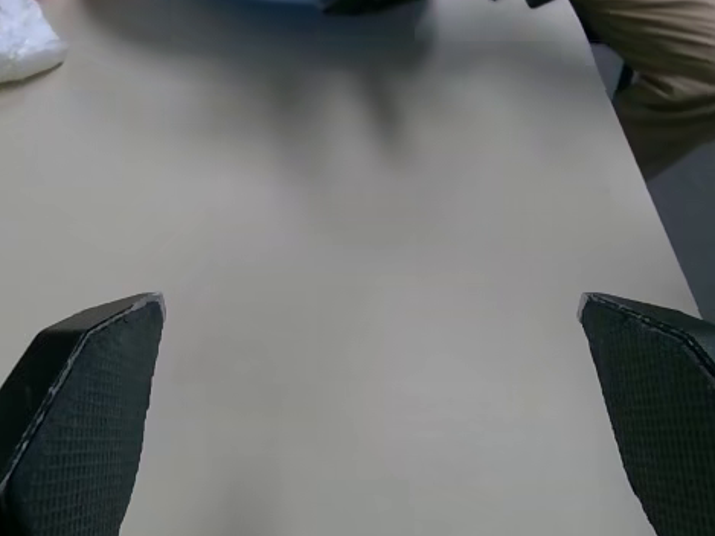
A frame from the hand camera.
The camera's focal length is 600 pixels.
Of the two, pixel (634, 220) and pixel (420, 11), the one nearest the camera is pixel (634, 220).
Of pixel (534, 110) and pixel (602, 297), the camera is closer to pixel (602, 297).
Pixel (409, 130) appears at a camera distance of 26.9 centimetres.
Along the camera's viewing axis, pixel (282, 177) is 24.5 centimetres out.
The camera is separated from pixel (392, 213) by 24.0 centimetres.
A string stretched from pixel (420, 11) to pixel (602, 297) would measure 26.5 centimetres.
From pixel (534, 110) to pixel (634, 220) it is 7.1 centimetres.
